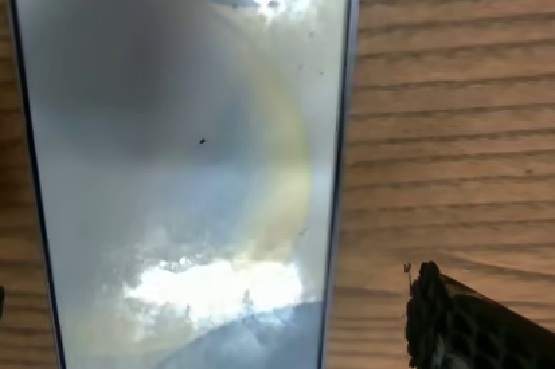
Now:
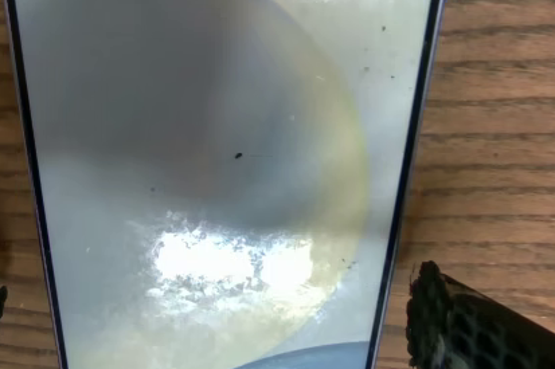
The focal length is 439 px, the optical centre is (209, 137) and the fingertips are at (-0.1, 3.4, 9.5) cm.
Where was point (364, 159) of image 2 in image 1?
[305, 141]
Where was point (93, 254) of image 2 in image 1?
[87, 236]
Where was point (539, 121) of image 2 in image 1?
[437, 100]
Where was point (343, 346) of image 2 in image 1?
[300, 307]
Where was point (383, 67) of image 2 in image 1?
[313, 65]
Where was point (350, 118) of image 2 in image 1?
[290, 107]
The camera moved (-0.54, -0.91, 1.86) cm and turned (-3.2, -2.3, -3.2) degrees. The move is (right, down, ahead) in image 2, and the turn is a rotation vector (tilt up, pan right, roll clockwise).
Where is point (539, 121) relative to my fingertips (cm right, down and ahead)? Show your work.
In image 1: (437, 100)
Lens distortion: small
With the camera's turn undone = (437, 100) rotated by (3.2, 2.3, 3.2) degrees = (464, 88)
Shift in x = 464 - 539 = -75 px
Pixels from centre = 464 - 209 = 255 px
Depth = (focal length × move right - pixels from centre × move ahead) / shift = (439 × (-0.54) - 255 × 1.86) / (-75) = (-237.06 - 474.3) / (-75) = -711.36 / (-75) = 9.5 cm
Right of the camera = (x - centre x) × depth / focal length = (539 - 209) × 9.5 / 439 = 7.1 cm
Down from the camera = (y - centre y) × depth / focal length = (121 - 137) × 9.5 / 439 = -0.3 cm
Offset = (right, down, depth) - fingertips = (7.1, -0.3, 9.5) - (-0.1, 3.4, 9.5) = (7.2, -3.7, 0.0) cm
Between the fingers? no
